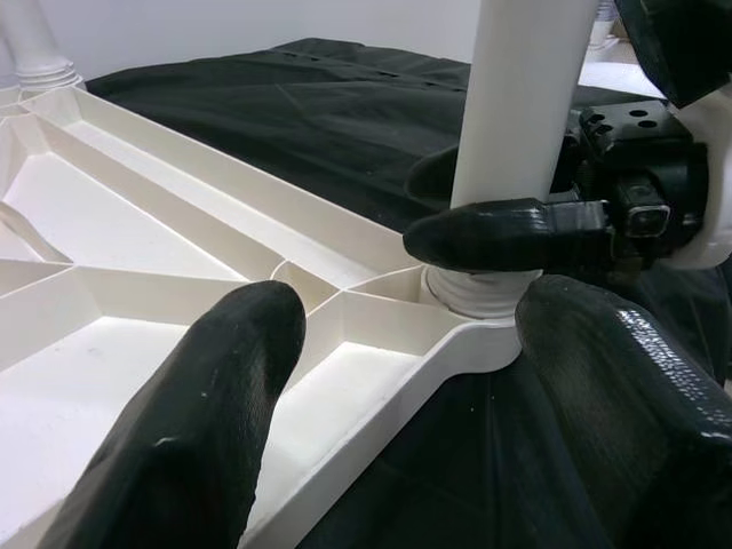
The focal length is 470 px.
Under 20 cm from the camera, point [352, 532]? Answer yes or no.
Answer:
yes
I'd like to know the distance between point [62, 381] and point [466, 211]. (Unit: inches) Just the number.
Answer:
6.7
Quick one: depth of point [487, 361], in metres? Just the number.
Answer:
0.198
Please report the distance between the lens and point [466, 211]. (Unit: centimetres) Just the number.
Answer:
16.9
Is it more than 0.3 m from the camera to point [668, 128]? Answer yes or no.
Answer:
no
